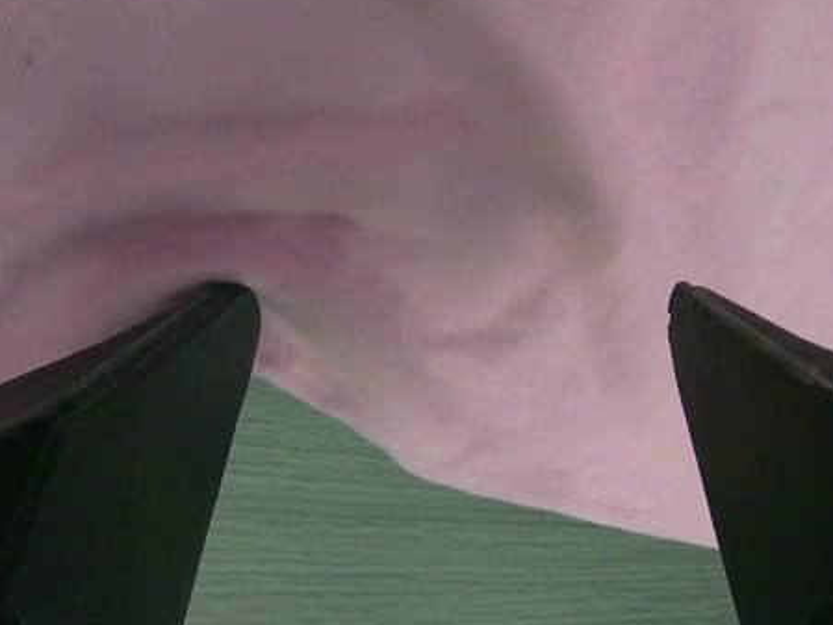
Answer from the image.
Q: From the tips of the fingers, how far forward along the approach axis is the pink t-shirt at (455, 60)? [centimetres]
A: 3.9 cm
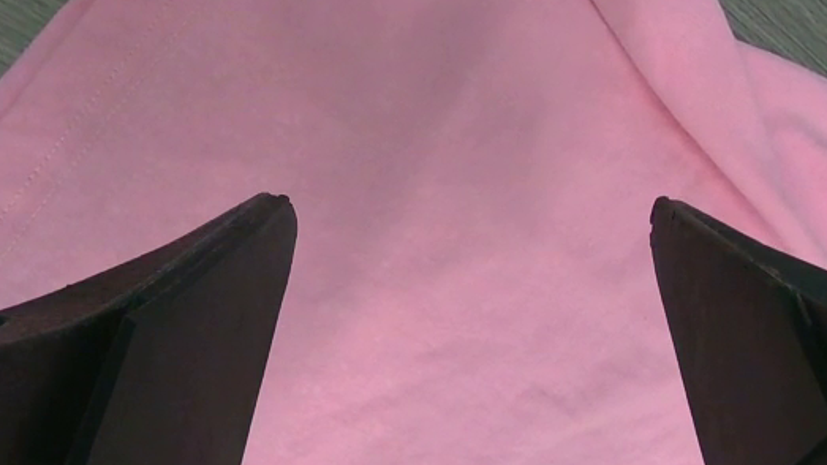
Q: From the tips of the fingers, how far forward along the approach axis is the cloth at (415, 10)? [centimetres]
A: 8.4 cm
